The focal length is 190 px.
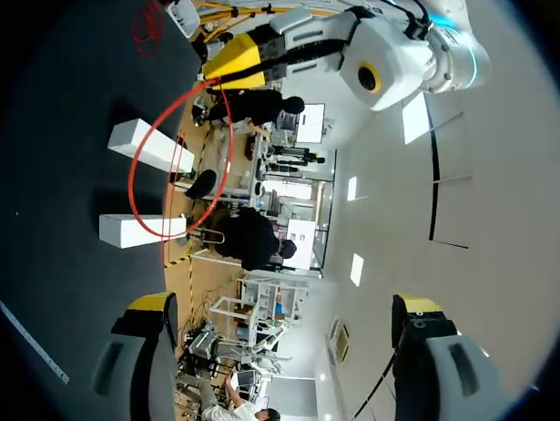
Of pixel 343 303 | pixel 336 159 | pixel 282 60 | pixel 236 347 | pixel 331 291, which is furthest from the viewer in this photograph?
pixel 336 159

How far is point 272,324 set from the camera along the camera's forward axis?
8.424 ft

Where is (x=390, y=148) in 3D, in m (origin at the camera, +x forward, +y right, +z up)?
(2.663, 1.800, 1.036)

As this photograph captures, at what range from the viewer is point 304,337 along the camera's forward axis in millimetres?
4479

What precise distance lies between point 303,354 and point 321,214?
170.90 inches

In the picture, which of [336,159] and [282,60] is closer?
[282,60]

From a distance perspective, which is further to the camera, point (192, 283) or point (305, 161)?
point (305, 161)

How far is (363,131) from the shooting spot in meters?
4.040

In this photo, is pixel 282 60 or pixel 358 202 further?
pixel 358 202

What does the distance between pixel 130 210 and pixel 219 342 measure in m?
2.896

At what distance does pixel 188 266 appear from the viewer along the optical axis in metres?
2.132

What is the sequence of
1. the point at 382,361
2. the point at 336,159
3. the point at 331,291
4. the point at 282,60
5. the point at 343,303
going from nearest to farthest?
the point at 282,60 < the point at 382,361 < the point at 343,303 < the point at 331,291 < the point at 336,159

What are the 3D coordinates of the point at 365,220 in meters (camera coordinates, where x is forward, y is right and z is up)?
(3.557, 1.701, -0.186)

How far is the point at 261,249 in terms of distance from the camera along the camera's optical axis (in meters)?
1.703

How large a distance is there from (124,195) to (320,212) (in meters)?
5.594

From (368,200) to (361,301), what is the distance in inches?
77.10

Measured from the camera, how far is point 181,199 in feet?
6.182

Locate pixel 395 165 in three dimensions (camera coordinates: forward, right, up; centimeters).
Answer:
(247.7, 174.6, 69.3)

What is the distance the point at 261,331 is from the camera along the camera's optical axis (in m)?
4.702

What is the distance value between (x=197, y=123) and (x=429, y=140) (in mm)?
2657

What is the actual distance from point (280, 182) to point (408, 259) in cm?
447.9

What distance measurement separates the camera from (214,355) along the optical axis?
2.015 m

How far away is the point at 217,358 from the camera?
2111mm
